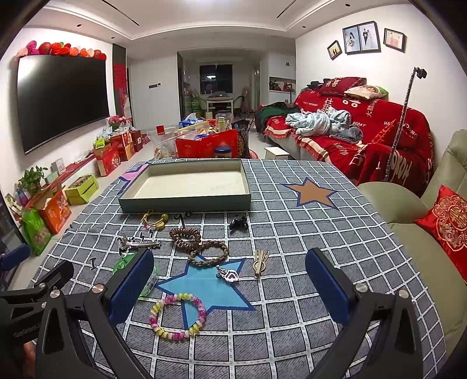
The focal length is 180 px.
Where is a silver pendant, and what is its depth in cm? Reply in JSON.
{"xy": [229, 274], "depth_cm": 23.3}
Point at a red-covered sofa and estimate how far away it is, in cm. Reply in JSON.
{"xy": [367, 138], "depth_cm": 119.4}
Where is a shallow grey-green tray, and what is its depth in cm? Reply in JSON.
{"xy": [186, 201], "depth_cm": 34.7}
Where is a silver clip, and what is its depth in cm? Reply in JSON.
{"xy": [140, 243], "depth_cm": 28.1}
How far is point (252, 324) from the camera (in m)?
0.171
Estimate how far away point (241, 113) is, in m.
5.448
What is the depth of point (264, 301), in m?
0.197
